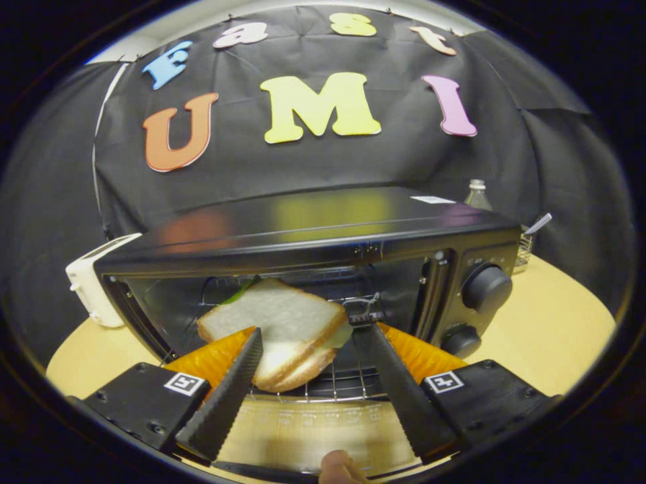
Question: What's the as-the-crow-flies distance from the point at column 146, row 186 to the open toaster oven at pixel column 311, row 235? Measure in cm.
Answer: Straight line: 73 centimeters.

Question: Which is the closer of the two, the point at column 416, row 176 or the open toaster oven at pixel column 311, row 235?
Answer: The open toaster oven at pixel column 311, row 235 is nearer the lens.

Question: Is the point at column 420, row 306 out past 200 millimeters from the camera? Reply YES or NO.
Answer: NO.

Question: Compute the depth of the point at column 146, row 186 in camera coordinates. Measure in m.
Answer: Approximately 0.52 meters.

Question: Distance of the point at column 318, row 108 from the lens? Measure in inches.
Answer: 20 inches, roughly.

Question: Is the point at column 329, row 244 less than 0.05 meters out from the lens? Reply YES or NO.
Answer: NO.

